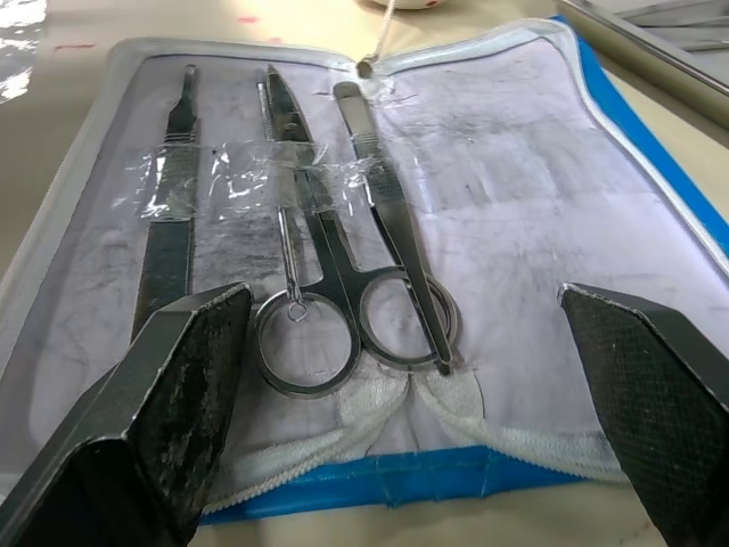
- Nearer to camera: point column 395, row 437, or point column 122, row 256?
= point column 395, row 437
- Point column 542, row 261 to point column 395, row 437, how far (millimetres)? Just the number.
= 57
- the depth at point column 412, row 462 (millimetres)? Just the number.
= 81
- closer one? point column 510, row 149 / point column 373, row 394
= point column 373, row 394
